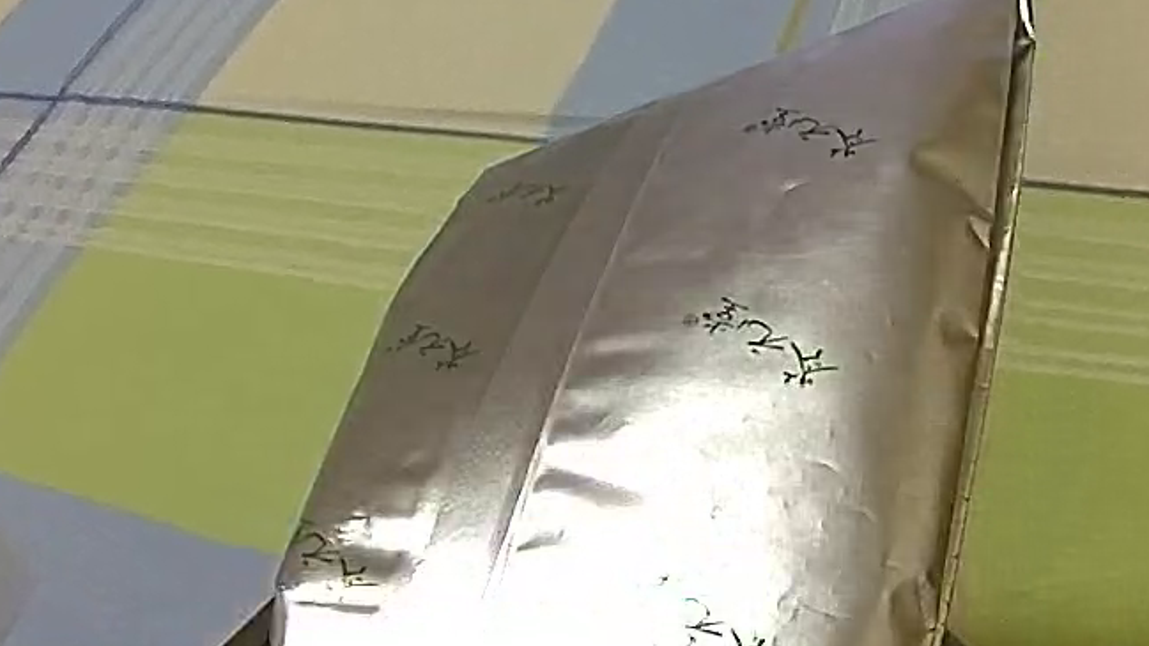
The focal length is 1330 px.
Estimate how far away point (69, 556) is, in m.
0.352
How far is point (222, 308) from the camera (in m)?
0.413
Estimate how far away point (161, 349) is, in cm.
40.5
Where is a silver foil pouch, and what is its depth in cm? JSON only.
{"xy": [631, 530], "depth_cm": 11.4}
